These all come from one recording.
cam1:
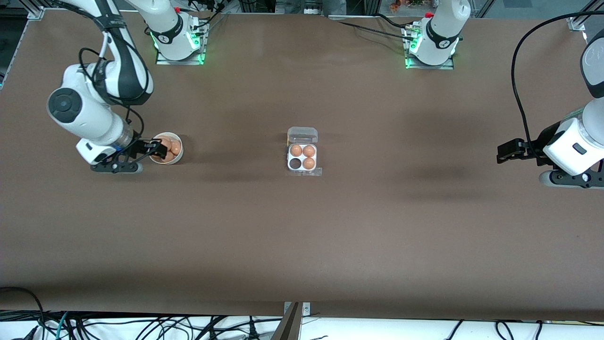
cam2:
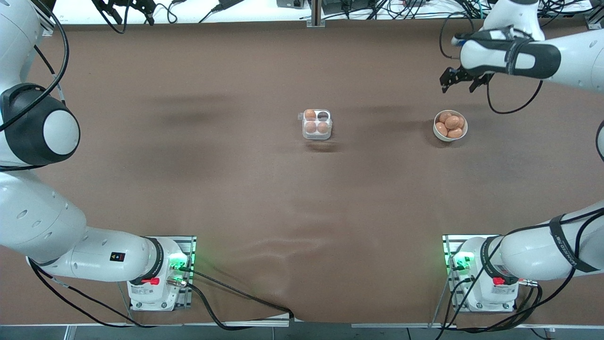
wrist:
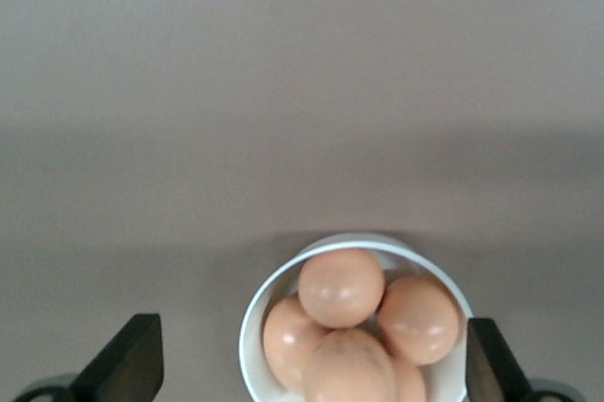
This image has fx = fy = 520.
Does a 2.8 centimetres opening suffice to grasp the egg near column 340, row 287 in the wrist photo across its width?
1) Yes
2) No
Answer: 2) No
